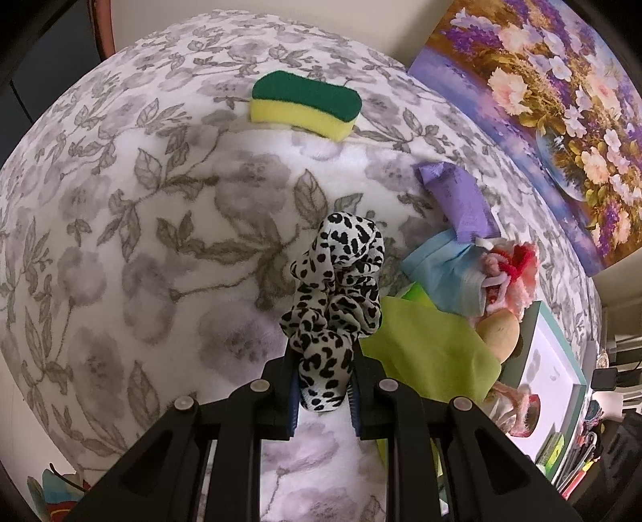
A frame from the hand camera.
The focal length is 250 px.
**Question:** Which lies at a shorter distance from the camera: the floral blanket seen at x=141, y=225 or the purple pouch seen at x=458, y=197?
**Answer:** floral blanket

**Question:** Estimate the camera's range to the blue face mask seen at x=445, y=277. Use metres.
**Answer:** 0.167

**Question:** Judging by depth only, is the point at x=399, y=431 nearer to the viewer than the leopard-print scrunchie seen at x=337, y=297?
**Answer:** yes

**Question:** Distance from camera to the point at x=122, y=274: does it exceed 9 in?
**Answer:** no

